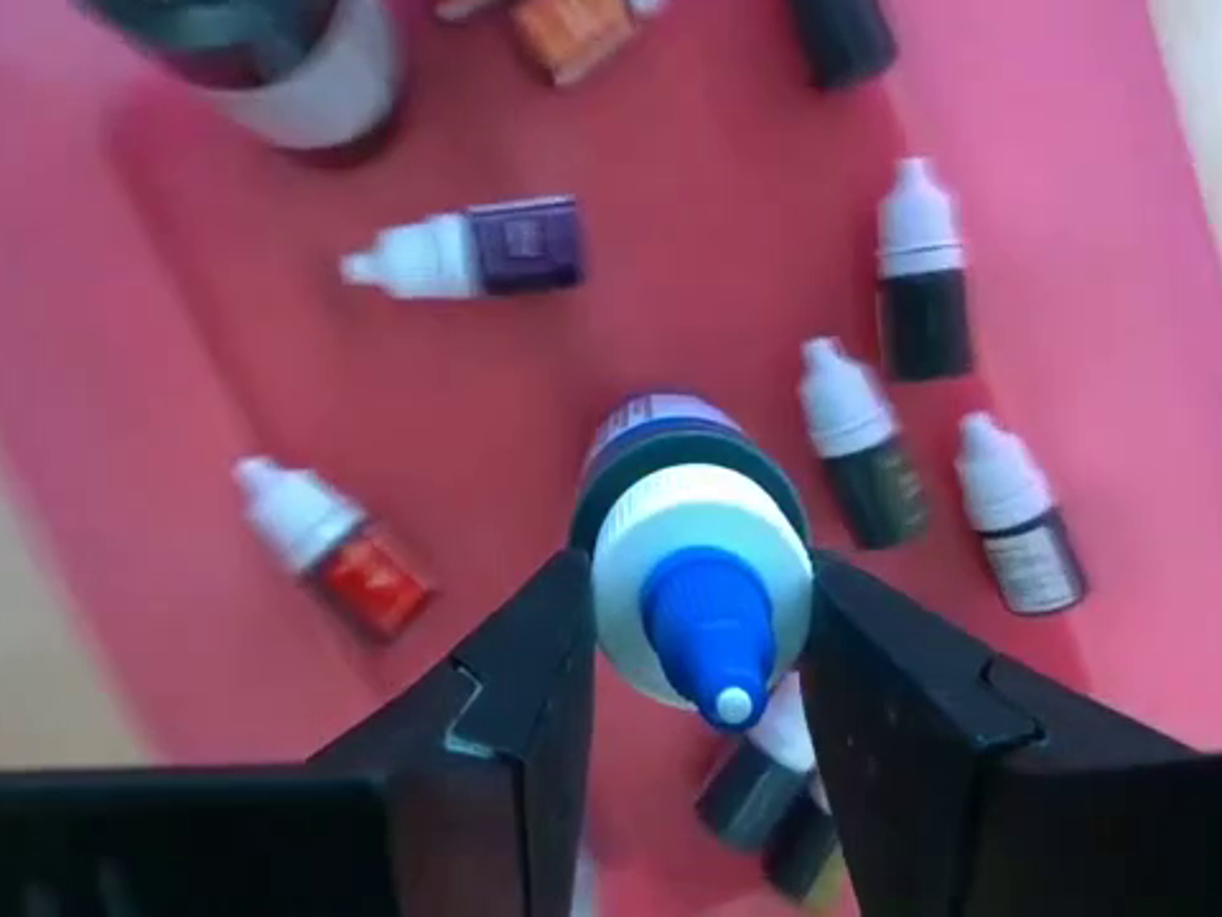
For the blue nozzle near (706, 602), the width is 0.013 metres.
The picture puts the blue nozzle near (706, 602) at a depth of 0.089 metres.
